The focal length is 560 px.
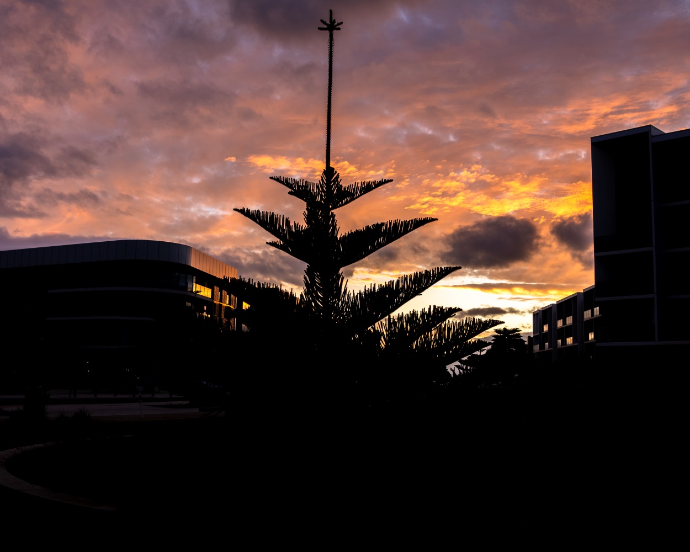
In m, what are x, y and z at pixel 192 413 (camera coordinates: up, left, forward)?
(-4.13, 4.59, 16.75)

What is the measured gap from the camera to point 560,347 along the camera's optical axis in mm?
64438

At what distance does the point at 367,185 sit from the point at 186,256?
1944 inches

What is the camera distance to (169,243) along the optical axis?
169 feet

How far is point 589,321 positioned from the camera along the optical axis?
50.1m

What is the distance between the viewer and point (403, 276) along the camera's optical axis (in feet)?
16.1

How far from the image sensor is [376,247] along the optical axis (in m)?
5.10

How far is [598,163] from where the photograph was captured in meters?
32.2

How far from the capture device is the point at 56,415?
1680 centimetres

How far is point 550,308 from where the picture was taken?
71562 millimetres

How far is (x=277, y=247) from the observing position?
5.23 metres

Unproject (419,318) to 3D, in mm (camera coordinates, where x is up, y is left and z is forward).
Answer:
(-359, -628, 4676)

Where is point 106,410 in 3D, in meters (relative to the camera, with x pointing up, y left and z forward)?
(-5.12, 9.03, 21.12)

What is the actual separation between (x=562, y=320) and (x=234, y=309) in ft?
206
